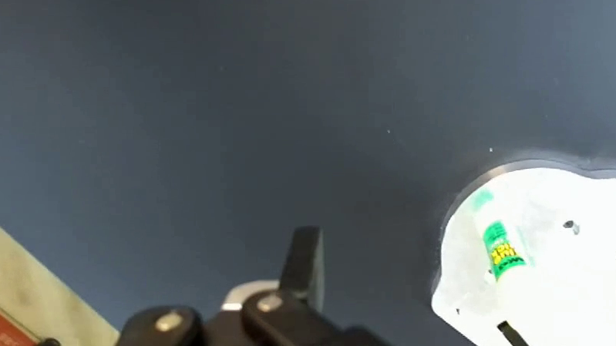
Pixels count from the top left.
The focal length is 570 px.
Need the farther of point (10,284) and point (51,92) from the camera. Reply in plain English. I'd go with point (10,284).
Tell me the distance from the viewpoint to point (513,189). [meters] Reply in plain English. Maybe 0.413 m.
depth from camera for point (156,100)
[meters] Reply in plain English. Point (156,100) sits about 0.451 m away.
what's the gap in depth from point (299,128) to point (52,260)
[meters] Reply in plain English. About 0.078 m.
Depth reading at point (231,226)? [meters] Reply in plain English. Close to 0.482 m.
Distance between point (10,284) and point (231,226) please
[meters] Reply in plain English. They're about 1.255 m apart.
